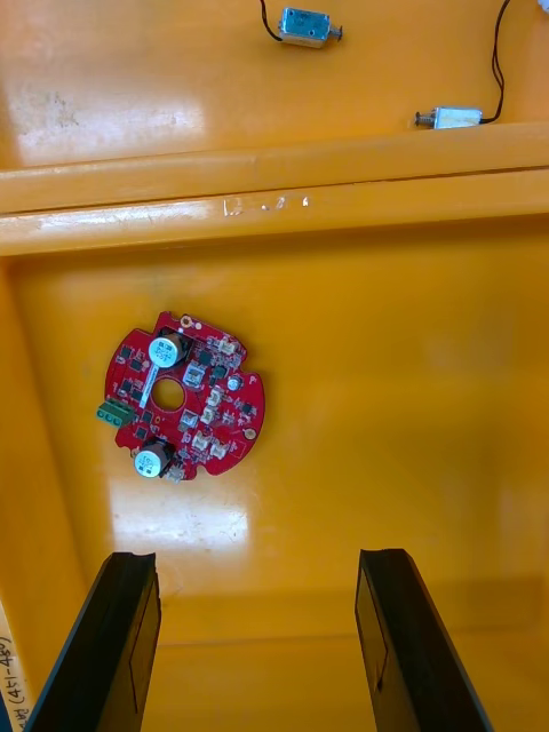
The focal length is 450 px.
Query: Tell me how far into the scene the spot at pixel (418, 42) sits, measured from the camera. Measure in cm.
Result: 20.4 centimeters
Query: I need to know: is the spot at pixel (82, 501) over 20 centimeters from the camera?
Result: yes
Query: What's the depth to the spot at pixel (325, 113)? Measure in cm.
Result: 21.3 centimeters
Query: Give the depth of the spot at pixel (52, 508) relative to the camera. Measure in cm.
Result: 26.5 centimeters
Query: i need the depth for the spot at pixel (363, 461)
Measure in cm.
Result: 26.4 centimeters
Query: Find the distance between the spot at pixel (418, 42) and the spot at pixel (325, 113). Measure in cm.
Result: 5.1 centimeters
